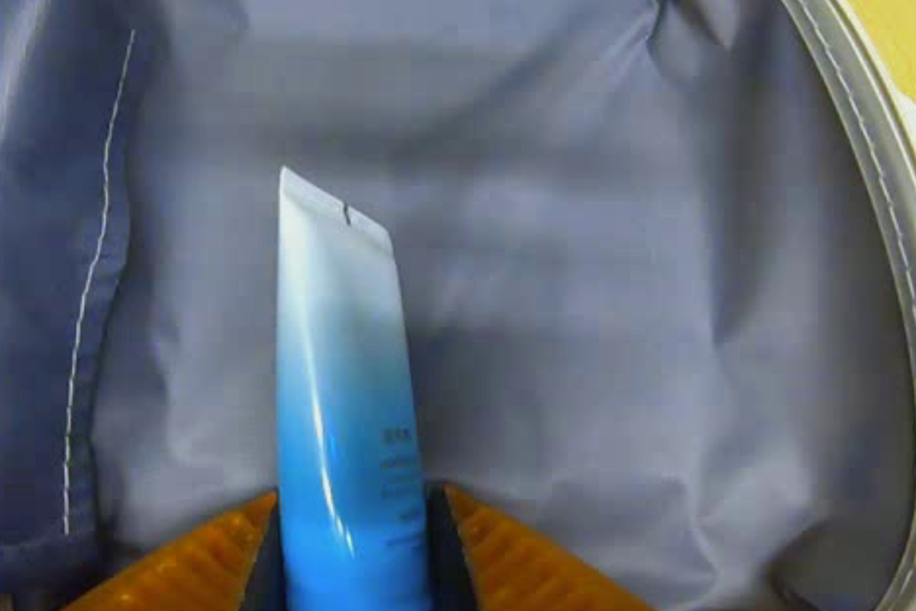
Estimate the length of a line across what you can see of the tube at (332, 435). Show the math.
Physical span ≈ 2.7 cm
Endpoints: (276, 438), (415, 431)
Span in pixels = √((415 - 276)² + (438 - 431)²) = 139 px
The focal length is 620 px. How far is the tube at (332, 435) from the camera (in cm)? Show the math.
Depth = focal length × physical span / span in pixels = 620 × 2.7 / 139 = 12.0 cm
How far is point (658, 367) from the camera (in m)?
0.15
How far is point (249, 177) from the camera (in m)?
0.15
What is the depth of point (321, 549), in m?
0.10
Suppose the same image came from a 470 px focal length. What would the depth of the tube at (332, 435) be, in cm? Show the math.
Depth = focal length × physical span / span in pixels = 470 × 2.7 / 139 = 9.1 cm
